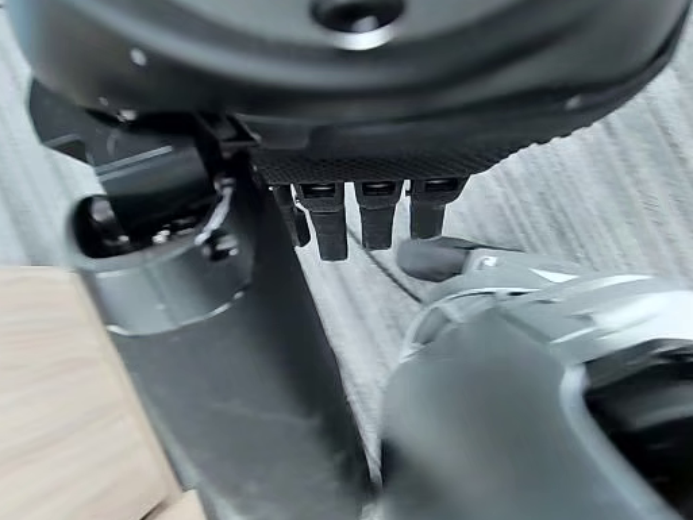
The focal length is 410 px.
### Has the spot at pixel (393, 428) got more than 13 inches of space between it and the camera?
No

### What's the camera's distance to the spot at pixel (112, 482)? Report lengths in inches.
23.1 inches

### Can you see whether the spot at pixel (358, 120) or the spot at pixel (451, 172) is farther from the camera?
The spot at pixel (451, 172)

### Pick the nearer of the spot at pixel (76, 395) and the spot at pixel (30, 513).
The spot at pixel (30, 513)

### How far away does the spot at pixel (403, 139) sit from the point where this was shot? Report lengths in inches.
2.5 inches

